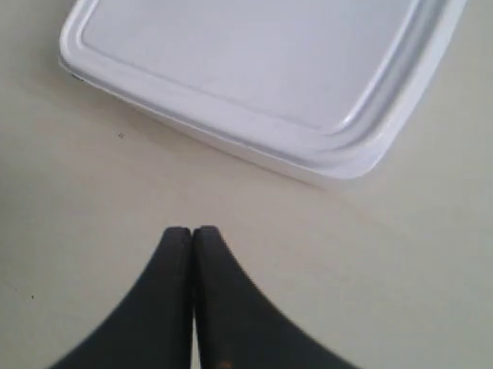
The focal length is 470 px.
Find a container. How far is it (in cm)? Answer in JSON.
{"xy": [264, 26], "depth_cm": 28.4}
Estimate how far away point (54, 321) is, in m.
0.279
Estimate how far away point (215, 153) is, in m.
0.277
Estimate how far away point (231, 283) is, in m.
0.087
